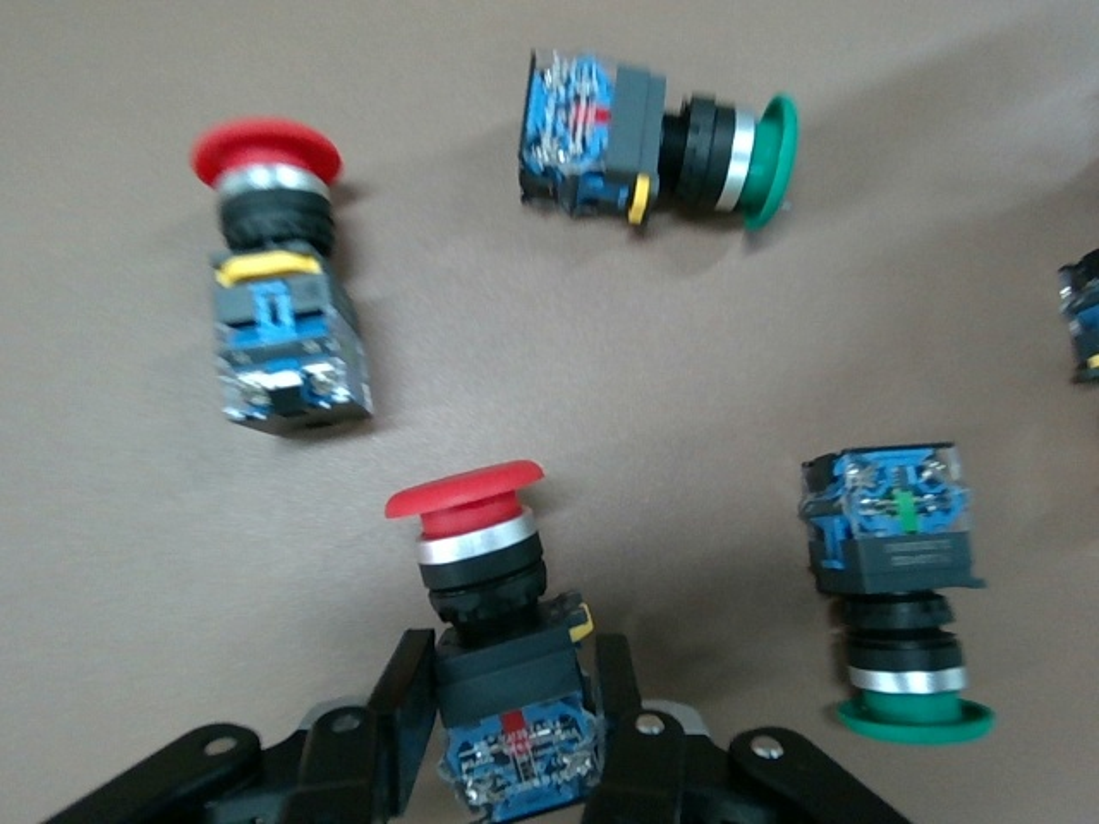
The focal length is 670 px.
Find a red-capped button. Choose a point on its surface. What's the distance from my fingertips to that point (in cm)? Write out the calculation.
Where the fingertips would meet: pixel (513, 671), depth: about 16.4 cm
Red-capped button: pixel (478, 498), depth: about 14.9 cm
Ahead = object depth - fingertip depth = 14.9 - 16.4 = -1.5 cm
Right of the fingertips: about -0.7 cm
Down from the fingertips: about -4.5 cm
Straight-line distance = sqrt(ahead^2 + right^2 + down^2) = sqrt((-1.5)^2 + (-0.7)^2 + (-4.5)^2) = 4.8 cm
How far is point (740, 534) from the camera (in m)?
0.202
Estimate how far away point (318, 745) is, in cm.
11.0
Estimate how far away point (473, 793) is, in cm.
14.7
